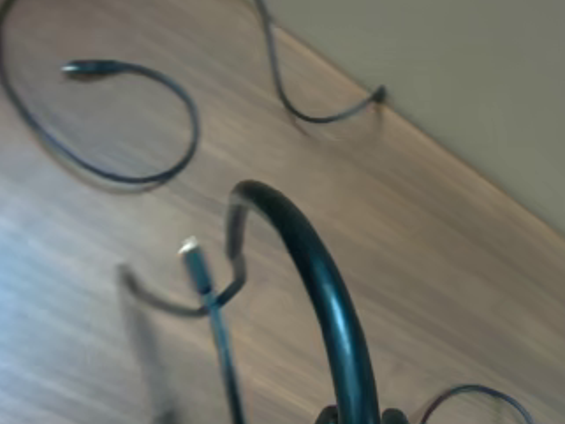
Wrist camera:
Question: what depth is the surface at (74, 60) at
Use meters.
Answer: ~0.611 meters.

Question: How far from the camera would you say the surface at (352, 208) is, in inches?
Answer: ~25.3 inches.

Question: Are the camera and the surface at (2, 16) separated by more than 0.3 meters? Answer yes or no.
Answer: Yes.

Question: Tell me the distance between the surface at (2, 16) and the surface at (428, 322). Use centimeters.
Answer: ~53.3 centimeters.

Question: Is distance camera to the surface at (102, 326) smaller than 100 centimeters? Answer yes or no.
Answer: Yes.

